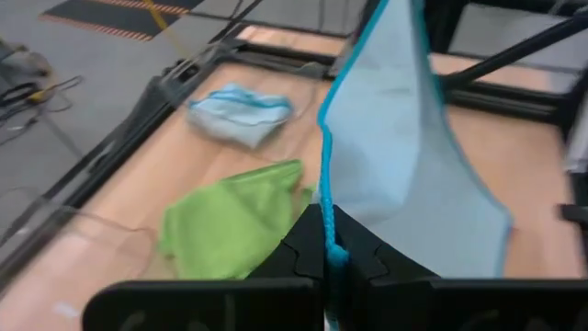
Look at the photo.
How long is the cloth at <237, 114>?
179 mm.
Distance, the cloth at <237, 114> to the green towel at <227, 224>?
238 mm.
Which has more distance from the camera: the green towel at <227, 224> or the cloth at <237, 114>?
The cloth.
